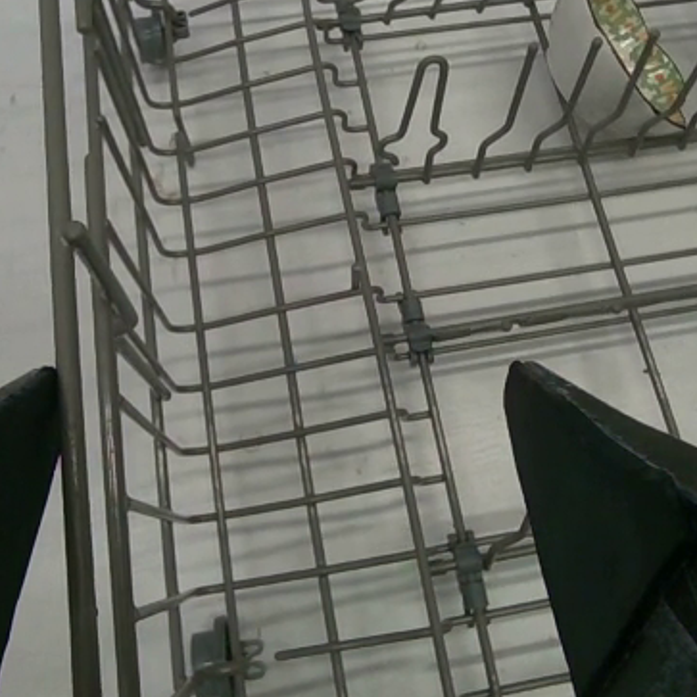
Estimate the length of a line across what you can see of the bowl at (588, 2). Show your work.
Actual size ≈ 5.0 cm
Opposite edges: (563, 93), (650, 36)
Apparent size = √((650 - 563)² + (93 - 36)²) = 104 px
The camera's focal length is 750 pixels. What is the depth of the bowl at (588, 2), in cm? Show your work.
Distance = focal length × actual size / apparent size = 750 × 5.0 / 104 = 36.1 cm
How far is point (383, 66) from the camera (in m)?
0.44
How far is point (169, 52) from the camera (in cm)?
43.7
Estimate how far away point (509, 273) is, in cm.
39.2
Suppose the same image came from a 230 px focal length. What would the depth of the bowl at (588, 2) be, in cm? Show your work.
Distance = focal length × actual size / apparent size = 230 × 5.0 / 104 = 11.1 cm
